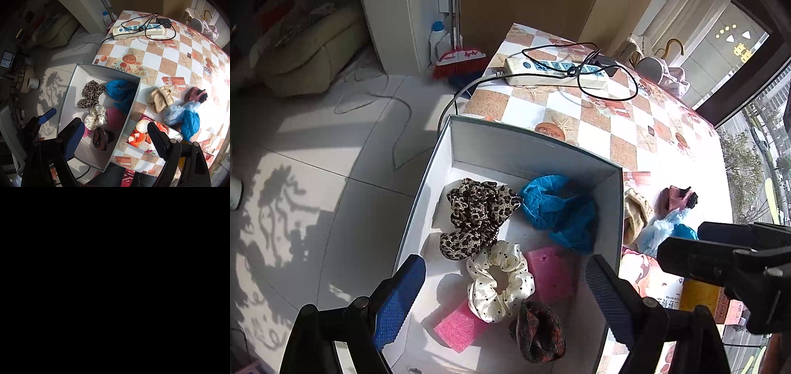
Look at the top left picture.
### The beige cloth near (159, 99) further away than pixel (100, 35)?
no

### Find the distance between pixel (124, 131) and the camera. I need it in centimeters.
28.8cm

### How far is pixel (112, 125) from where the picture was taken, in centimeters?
27.7cm

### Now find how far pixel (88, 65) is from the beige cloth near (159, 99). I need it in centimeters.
23.1cm

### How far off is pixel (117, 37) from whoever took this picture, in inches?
12.1in

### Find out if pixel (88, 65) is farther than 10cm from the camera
yes

